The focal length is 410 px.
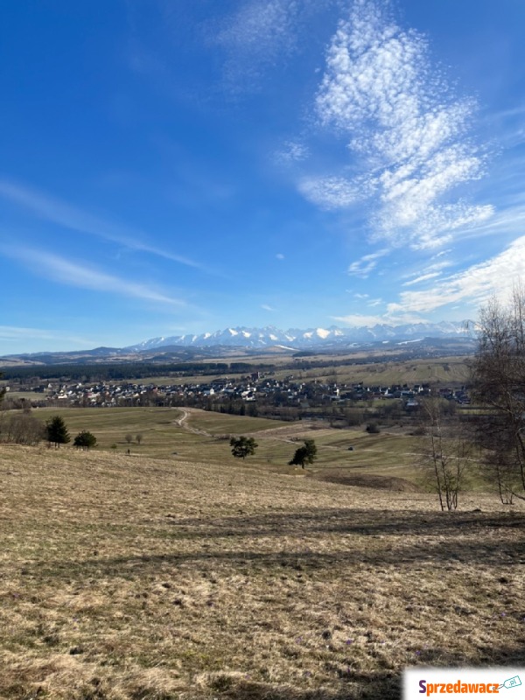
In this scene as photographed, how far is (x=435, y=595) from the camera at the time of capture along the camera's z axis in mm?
10328

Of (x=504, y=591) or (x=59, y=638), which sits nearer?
(x=59, y=638)

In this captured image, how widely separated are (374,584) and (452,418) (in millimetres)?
22735

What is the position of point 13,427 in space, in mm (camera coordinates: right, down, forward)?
(-35478, 11036, 57750)

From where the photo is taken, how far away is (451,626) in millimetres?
8508

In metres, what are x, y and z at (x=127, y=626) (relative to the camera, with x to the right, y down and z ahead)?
(-2.62, 5.37, 7.86)

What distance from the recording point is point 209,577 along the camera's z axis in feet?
36.6

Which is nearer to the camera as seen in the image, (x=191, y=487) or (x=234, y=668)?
(x=234, y=668)

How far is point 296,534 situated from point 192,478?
18270mm

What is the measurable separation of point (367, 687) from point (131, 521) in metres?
13.4

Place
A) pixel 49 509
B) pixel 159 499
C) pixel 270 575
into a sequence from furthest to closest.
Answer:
pixel 159 499, pixel 49 509, pixel 270 575

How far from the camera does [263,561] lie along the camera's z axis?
12914 mm

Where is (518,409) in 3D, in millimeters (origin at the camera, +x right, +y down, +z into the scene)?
(11922, 2792, 18875)

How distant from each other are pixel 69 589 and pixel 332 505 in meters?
18.5

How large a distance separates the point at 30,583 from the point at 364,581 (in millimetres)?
8574

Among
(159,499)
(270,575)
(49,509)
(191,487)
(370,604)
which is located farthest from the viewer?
(191,487)

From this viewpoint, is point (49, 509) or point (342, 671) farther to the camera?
point (49, 509)

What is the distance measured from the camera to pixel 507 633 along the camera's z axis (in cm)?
821

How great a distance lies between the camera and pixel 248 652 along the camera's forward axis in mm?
7070

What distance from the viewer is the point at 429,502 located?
33.8 meters

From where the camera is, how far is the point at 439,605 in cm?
969

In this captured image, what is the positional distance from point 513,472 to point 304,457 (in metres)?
44.0

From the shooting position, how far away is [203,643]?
735 cm
